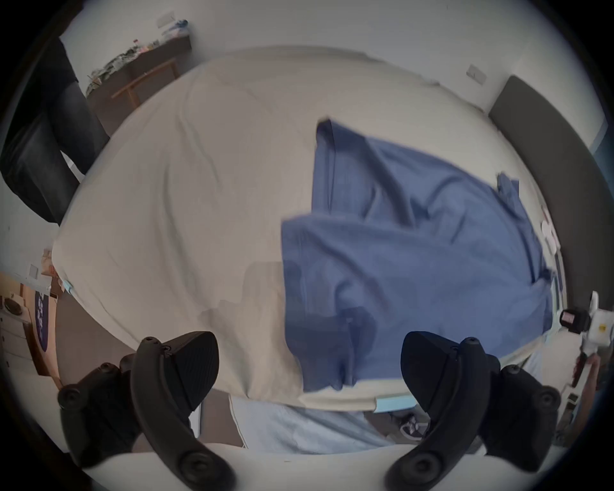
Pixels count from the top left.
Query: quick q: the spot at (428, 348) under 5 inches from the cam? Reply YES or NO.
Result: YES.
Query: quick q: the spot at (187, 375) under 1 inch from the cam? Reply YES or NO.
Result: NO.
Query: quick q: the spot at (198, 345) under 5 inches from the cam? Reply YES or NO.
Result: YES.
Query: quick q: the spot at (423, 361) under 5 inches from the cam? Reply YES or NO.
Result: YES.
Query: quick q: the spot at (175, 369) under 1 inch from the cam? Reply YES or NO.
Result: NO.
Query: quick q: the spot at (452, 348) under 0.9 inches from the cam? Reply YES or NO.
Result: NO.
